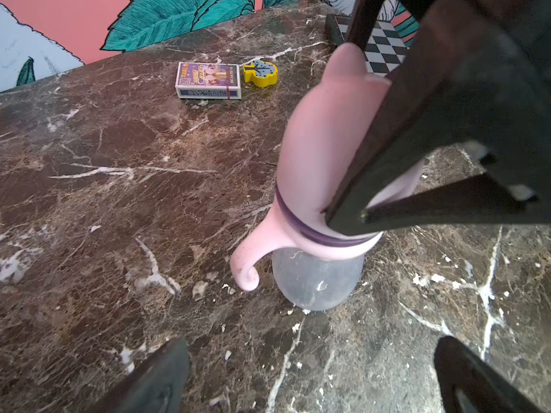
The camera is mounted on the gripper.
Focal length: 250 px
- Along the approach axis, how far is the pink dome cap at (324, 142) ahead of the jaws in mm?
- The pink dome cap at (324, 142) is 35 mm ahead.
- how much to move the arm left or right and up or down so it lines up with the pink dome cap at (324, 142)
[mm]
- Move 6 mm right and 64 mm up to align with the pink dome cap at (324, 142).
